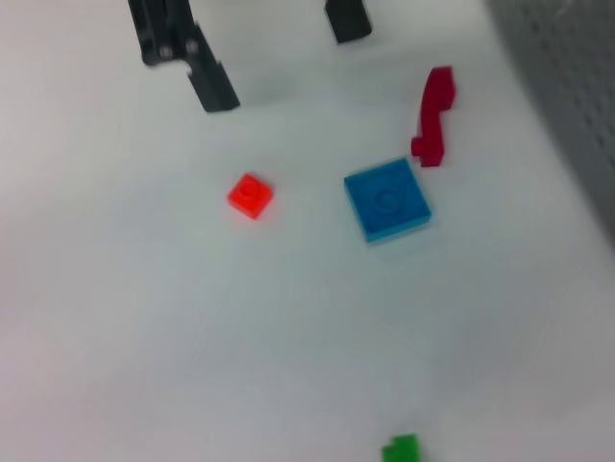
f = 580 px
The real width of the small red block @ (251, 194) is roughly 2 cm.
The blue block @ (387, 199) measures 3 cm across.
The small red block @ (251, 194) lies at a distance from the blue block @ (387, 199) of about 6 cm.
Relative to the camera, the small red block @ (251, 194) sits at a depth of 28 cm.
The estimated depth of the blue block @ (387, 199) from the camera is 27 cm.
